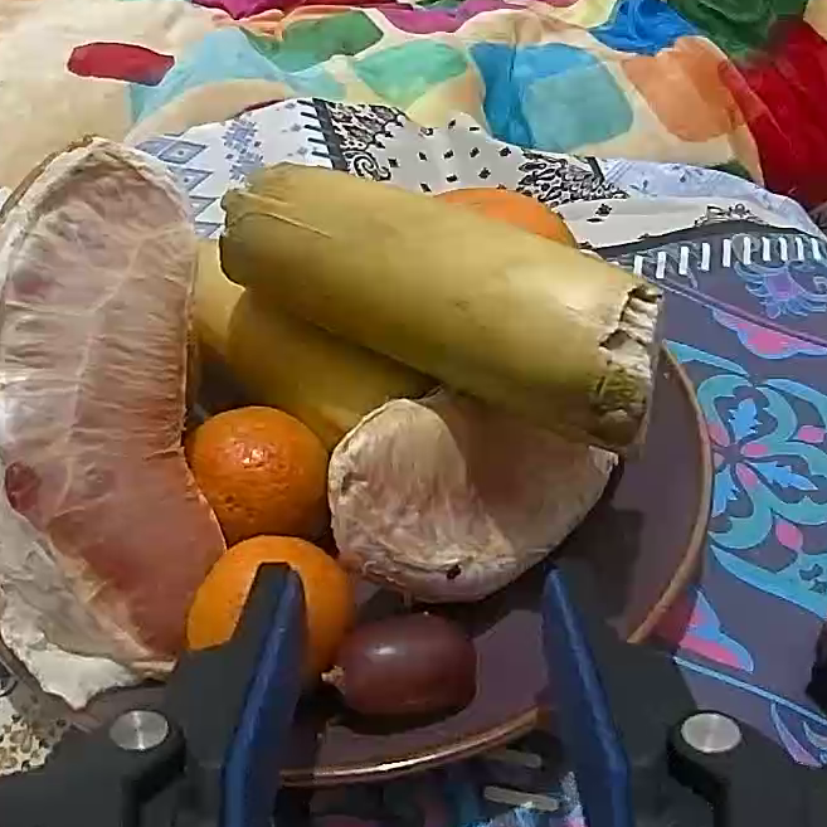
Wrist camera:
Q: With the gripper at the image centre, which of its sides is more likely to bump the brown plate at x=676, y=444, left or right?
A: right
Q: After a horizontal flip (left swapped with right), which half of the image would the part of the brown plate at x=676, y=444 be in, left or right?
A: left
Q: With a gradient filter shading the upper part of the frame, which of the long yellow fruit at x=439, y=301 or the dark red-brown fruit at x=407, y=663 receives heavier shading?
A: the long yellow fruit
